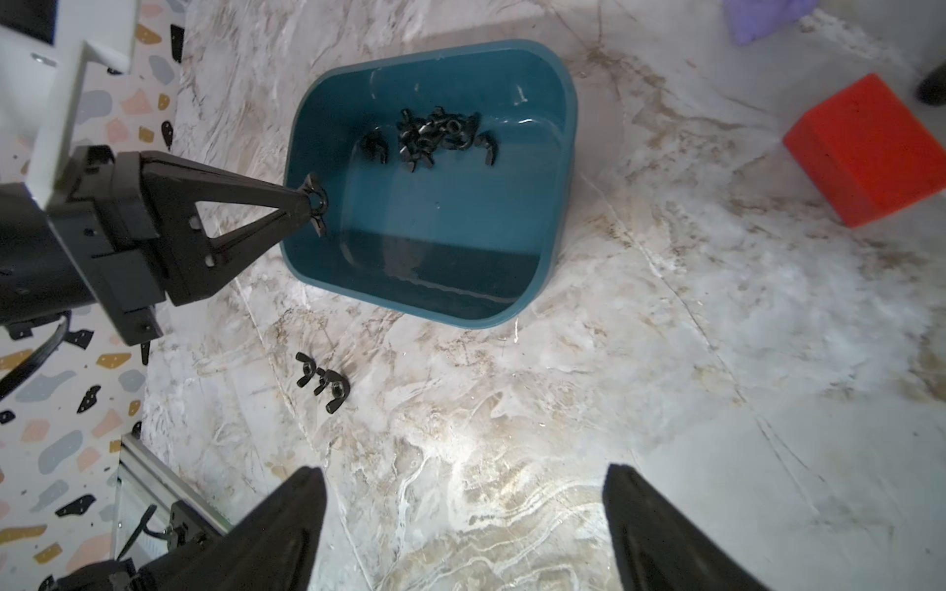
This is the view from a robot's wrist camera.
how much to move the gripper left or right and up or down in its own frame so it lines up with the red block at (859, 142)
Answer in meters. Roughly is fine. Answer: The alignment correction needed for the red block at (859, 142) in gripper coordinates is 0.18 m right and 0.08 m up.
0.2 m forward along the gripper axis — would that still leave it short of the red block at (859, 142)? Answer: No.
